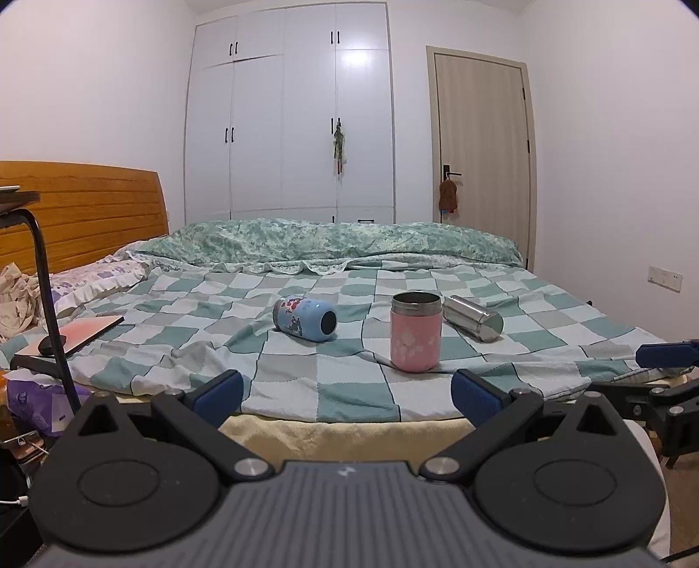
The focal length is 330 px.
* **the blue patterned cup near x=305, y=318 z distance from camera (inches):** 23.7
* **the blue patterned cup near x=305, y=318 width across (inches):** 3.1
* **farther one between the checked bedspread near x=306, y=372 and the steel cup near x=473, y=317:** steel cup
* **distance camera to the folded quilt near x=332, y=243 (inches):** 53.1
* **nearer item, the tablet near x=85, y=332 vs the pink cup near x=415, y=332:** pink cup
